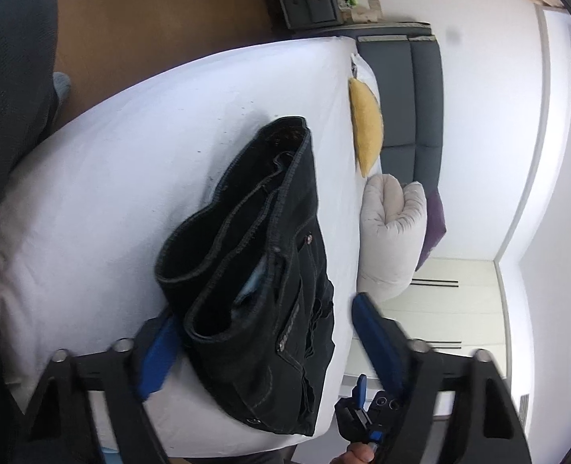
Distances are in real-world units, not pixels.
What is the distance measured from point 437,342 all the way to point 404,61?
266.2cm

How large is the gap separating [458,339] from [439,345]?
0.261 metres

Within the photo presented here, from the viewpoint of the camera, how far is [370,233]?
1232 millimetres

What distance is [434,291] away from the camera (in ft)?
8.247

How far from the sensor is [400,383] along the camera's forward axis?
0.205 ft

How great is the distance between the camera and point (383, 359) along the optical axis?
77 millimetres

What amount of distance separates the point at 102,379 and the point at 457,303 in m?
3.184

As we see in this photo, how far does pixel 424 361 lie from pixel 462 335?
117.92 inches

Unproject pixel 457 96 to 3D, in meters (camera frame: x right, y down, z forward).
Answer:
(1.424, -1.120, 1.440)

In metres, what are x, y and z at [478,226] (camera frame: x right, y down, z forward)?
(2.208, -0.084, 2.206)

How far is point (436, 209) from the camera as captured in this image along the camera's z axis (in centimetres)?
134.7

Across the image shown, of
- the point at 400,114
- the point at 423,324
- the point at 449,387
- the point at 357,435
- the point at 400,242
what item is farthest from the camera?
the point at 423,324

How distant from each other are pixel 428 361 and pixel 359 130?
3.275 ft

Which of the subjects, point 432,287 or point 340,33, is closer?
point 340,33

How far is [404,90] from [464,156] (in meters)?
0.878

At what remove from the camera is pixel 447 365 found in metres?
0.063

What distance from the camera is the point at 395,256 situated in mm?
1222

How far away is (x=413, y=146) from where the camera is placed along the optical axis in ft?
5.726

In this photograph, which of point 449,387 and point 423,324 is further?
point 423,324

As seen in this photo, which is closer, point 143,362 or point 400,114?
point 143,362

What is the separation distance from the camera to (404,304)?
2.522m

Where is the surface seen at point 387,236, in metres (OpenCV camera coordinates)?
(0.517, 0.020, 1.185)

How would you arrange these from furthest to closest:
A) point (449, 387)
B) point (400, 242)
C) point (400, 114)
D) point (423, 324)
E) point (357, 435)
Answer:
point (423, 324)
point (400, 114)
point (400, 242)
point (357, 435)
point (449, 387)
